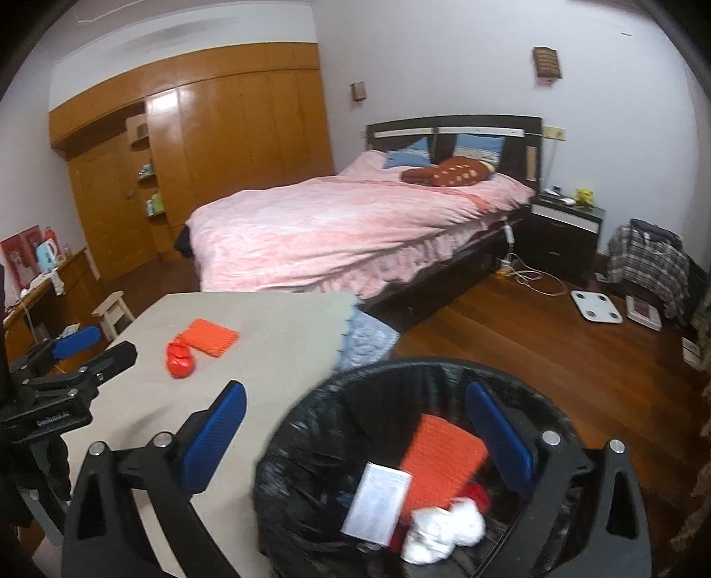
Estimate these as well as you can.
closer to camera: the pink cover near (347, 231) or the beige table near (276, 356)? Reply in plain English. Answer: Comparing the pink cover near (347, 231) with the beige table near (276, 356), the nearer to the camera is the beige table.
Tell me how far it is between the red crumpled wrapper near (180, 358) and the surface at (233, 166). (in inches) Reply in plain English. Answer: The red crumpled wrapper near (180, 358) and the surface at (233, 166) are 124.0 inches apart.
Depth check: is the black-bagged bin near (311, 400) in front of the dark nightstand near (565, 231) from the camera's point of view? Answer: Yes.
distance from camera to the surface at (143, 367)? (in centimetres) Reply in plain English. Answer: The surface at (143, 367) appears at a camera distance of 39.8 centimetres.
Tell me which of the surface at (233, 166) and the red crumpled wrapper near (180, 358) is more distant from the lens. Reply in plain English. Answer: Seen from the camera, of the surface at (233, 166) and the red crumpled wrapper near (180, 358) the further one is the surface at (233, 166).
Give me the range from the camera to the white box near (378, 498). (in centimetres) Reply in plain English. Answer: The white box near (378, 498) lies at roughly 26.4 centimetres from the camera.
